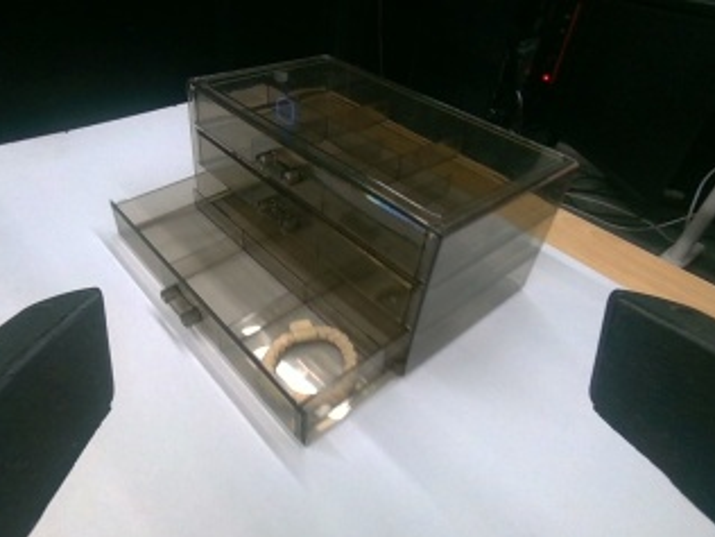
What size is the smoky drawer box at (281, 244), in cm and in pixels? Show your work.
True span ≈ 22.7 cm
Edges: (184, 323), (451, 109)
Apparent span = √((451 − 184)² + (323 − 109)²) = 342 px
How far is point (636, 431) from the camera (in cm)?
8.0
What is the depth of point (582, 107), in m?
1.49
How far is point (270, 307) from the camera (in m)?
0.33
